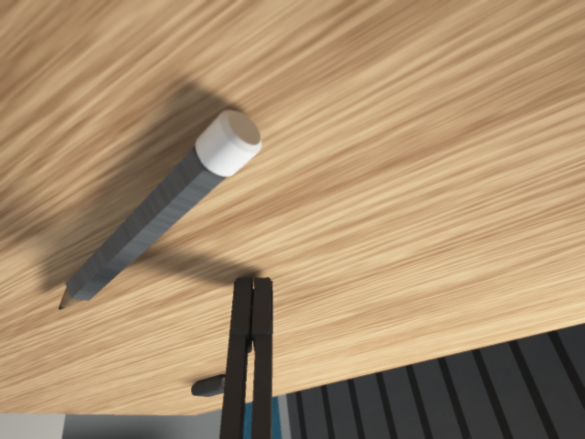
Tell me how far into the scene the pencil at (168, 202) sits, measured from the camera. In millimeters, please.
77 millimeters
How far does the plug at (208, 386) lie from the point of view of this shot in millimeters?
255 millimeters
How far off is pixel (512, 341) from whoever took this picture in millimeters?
477 millimeters
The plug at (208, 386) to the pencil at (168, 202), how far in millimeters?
214 millimeters
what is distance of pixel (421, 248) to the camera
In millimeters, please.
132 millimeters
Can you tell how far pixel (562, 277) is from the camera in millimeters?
180 millimeters
